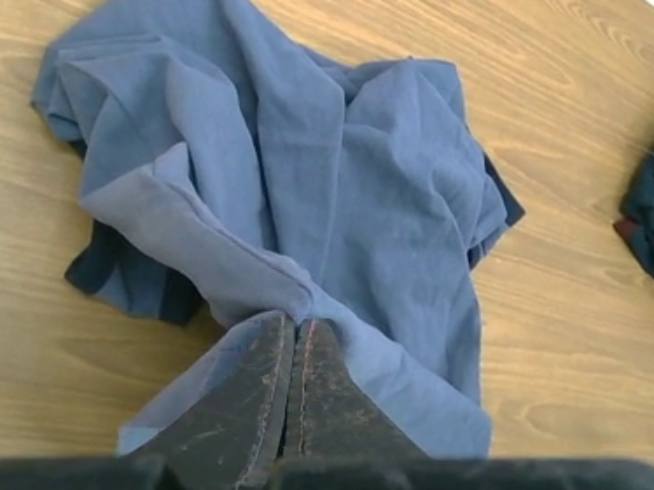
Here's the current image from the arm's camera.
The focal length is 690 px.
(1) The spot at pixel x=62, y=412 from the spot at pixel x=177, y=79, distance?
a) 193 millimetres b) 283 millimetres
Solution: a) 193 millimetres
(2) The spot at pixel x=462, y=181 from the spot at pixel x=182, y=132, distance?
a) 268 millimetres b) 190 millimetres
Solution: b) 190 millimetres
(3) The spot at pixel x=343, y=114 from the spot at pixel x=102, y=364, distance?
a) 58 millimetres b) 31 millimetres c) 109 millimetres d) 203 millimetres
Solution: d) 203 millimetres
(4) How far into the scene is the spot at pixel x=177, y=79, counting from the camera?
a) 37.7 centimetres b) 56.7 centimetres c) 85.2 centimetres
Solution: a) 37.7 centimetres
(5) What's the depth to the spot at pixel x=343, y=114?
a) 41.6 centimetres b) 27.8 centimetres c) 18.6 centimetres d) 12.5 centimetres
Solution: a) 41.6 centimetres
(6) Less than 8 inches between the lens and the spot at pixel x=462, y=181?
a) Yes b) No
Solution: b) No
